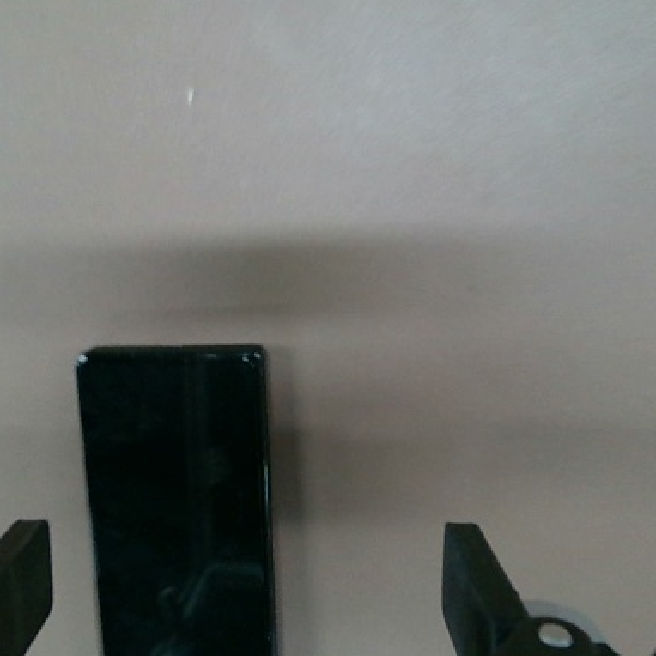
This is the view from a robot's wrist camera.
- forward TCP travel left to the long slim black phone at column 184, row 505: 7.3 cm
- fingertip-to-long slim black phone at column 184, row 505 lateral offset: 2.8 cm to the left
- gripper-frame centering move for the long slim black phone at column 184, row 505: 2.8 cm to the left / 2.3 cm down
